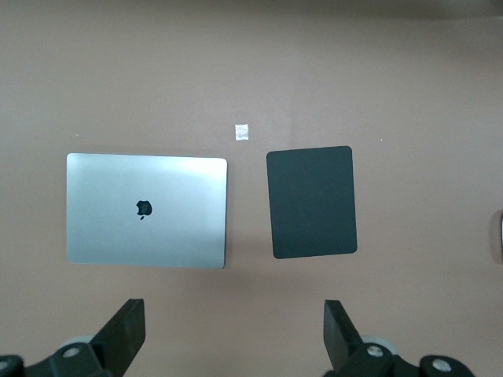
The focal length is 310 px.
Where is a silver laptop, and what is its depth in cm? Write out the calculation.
Pixel: (140, 210)
Endpoints: (66, 208), (224, 213)
Span in the image = √((224 - 66)² + (213 - 208)²) = 158 px
Actual span ≈ 30.1 cm
Distance from the camera = focal length · actual span / span in the image = 310 · 30.1 / 158 = 59.1 cm
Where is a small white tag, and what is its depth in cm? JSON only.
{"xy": [241, 129], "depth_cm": 57.6}
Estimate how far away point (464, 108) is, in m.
0.573
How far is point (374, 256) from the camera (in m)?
0.591
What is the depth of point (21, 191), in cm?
58.5
